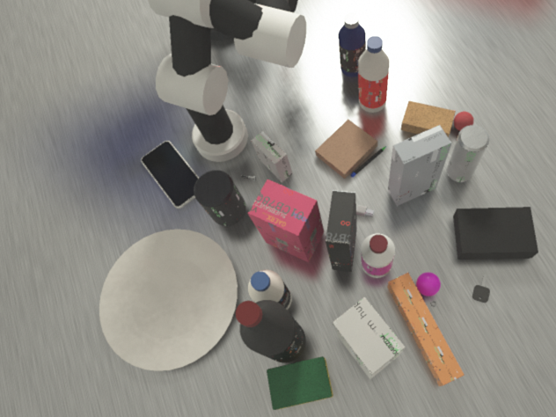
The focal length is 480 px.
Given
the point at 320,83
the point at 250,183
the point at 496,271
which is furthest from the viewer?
the point at 320,83

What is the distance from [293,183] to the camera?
975mm

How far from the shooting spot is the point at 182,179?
3.316 ft

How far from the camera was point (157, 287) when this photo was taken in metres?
0.94

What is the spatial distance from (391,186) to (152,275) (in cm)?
49.3

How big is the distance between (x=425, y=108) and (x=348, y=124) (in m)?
0.16

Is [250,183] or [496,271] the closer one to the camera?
[496,271]

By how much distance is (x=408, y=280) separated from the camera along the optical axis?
2.683 feet

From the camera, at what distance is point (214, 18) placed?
0.76 m

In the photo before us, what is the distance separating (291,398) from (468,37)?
2.774 feet

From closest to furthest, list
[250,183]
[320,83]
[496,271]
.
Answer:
[496,271] → [250,183] → [320,83]

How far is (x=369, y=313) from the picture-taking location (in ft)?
2.28

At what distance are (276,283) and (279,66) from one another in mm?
546

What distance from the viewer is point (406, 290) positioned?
2.664 feet

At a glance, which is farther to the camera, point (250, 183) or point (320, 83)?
point (320, 83)

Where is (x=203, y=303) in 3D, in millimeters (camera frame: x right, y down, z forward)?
(-139, 178, 909)

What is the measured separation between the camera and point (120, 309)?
36.45 inches

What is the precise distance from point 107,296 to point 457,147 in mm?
707

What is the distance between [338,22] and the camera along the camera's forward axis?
3.647 ft

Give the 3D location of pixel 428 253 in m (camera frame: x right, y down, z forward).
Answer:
(0.283, 0.085, 0.874)

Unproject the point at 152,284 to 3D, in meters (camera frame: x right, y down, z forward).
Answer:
(-0.240, 0.147, 0.939)

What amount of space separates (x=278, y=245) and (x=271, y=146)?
0.19m
